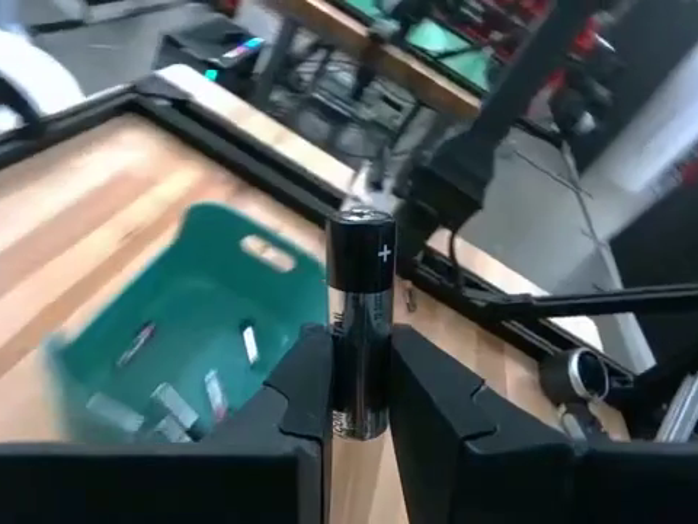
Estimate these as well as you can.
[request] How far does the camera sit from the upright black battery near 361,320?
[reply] 9.7 centimeters or so.
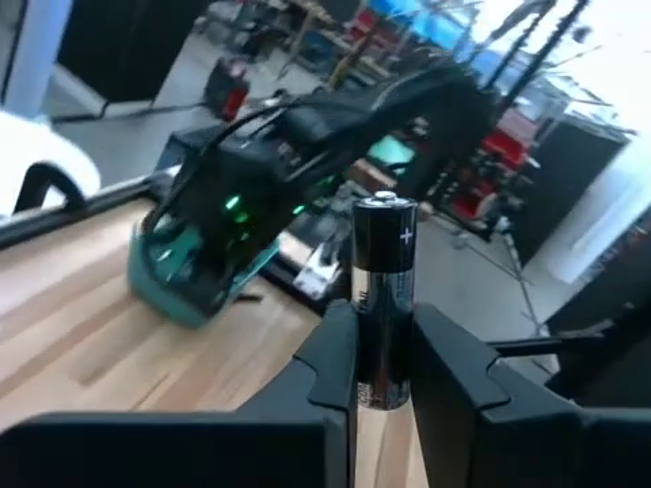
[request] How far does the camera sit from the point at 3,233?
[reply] 51.2 centimeters or so.
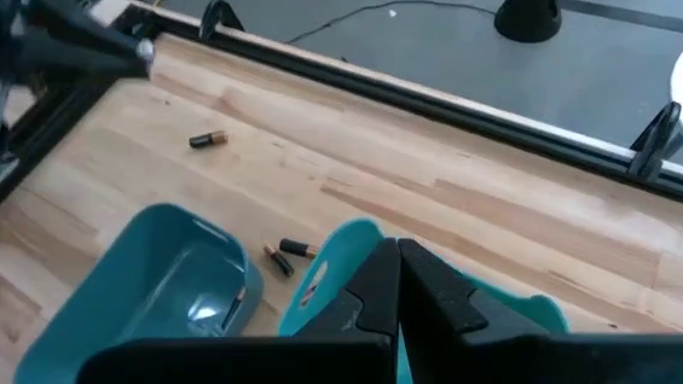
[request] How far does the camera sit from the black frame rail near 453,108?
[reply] 46.6 centimeters or so.
